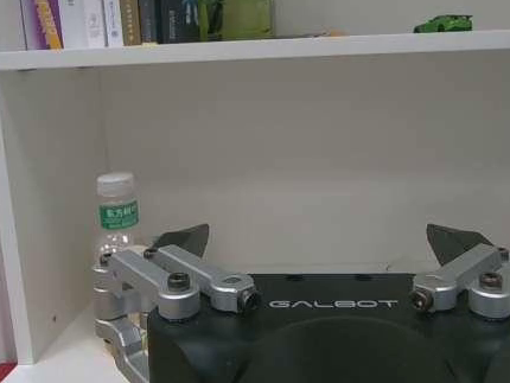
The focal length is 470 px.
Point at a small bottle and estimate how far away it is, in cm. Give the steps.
Location: (118, 214)
Edges: (99, 217), (138, 218)
Size in pixels = sqrt((138 - 99)^2 + (218 - 217)^2) = 39 px
Real size: about 4.2 cm
Distance from the camera = focal length * real size / size in pixels = 470 * 4.2 / 39 = 50.6 cm
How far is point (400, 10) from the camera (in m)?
0.685
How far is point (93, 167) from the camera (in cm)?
68.1
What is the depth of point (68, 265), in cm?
60.1
